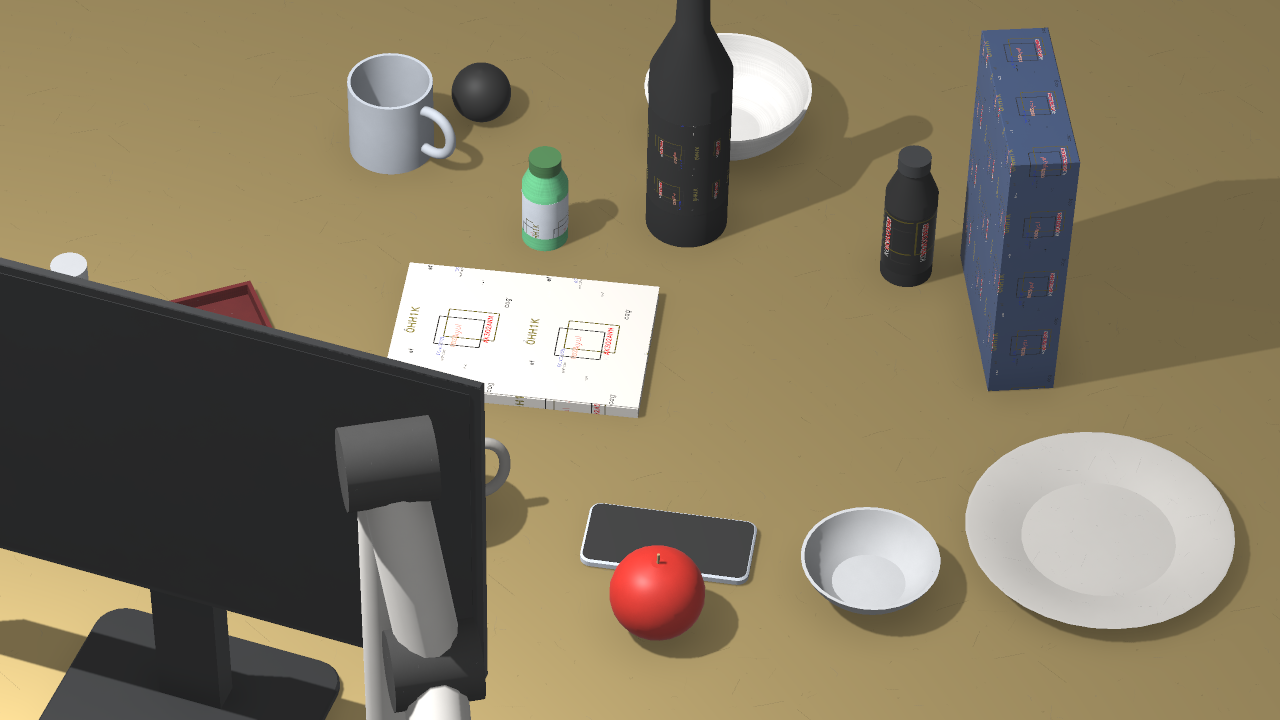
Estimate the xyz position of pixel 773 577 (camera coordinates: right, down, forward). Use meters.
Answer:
(0.115, 0.187, 3.699)

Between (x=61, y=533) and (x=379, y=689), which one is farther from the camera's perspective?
(x=61, y=533)

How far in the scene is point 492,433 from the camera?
3.816 meters

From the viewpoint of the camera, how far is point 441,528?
330.4cm

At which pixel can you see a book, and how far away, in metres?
(530, 336), 3.887 metres

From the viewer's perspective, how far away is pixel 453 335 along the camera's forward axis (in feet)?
12.748

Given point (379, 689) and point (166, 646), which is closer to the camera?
point (379, 689)

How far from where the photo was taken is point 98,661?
360.5 centimetres

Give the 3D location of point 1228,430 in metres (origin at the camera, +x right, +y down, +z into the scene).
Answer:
(0.523, 0.063, 3.834)

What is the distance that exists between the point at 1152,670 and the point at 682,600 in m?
0.402

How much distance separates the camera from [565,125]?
4.109 m

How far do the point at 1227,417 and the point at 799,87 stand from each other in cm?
54.4

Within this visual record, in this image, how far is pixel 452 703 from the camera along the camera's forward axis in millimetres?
3152

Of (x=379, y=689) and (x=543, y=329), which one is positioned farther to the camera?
(x=543, y=329)

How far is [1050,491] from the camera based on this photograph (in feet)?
12.373

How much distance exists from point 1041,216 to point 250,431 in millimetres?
787

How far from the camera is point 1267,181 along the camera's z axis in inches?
160.22

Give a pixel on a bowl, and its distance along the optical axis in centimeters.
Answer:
(870, 560), 371.0 centimeters

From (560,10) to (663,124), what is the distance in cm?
37.2
